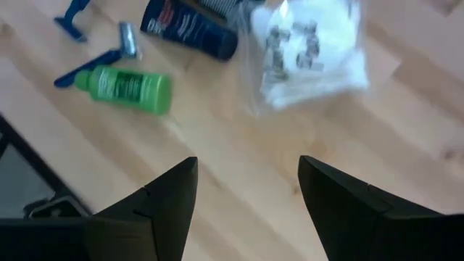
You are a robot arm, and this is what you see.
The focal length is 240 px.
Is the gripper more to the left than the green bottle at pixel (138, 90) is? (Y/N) N.
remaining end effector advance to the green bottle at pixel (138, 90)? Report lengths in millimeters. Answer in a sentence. The gripper's remaining advance to be level with the green bottle at pixel (138, 90) is 118 mm.
